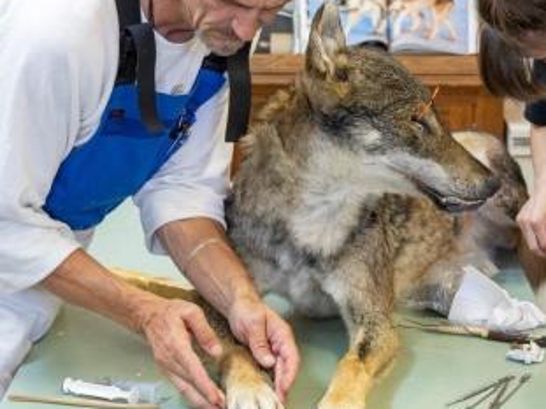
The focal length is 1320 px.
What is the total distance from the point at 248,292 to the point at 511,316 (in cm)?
51

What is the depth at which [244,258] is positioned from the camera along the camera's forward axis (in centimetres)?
249

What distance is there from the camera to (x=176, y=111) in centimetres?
221

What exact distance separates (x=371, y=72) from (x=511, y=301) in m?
0.51

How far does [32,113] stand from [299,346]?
28.2 inches

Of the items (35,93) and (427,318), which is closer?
(35,93)

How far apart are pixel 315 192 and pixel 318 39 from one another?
11.9 inches

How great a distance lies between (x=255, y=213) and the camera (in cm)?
249

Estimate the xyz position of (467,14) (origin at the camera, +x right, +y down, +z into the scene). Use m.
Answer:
(0.66, -0.64, 4.43)

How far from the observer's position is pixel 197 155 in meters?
2.38

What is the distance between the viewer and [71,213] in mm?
2241

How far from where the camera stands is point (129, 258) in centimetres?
281

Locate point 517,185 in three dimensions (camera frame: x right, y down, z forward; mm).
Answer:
(591, -47, 3163)

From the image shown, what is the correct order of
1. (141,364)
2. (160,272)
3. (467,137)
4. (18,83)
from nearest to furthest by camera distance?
(18,83) < (141,364) < (160,272) < (467,137)

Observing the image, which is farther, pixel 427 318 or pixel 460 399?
pixel 427 318

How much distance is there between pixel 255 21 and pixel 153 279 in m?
0.79

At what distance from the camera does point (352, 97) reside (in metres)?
2.35

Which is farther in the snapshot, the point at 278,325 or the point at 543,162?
the point at 543,162

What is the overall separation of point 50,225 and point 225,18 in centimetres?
43

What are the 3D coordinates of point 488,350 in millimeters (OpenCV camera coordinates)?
(383, 259, 2326)

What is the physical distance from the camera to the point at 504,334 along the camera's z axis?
2.38 m

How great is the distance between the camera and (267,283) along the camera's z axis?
2.48m

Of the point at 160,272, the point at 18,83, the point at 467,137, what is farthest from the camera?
the point at 467,137
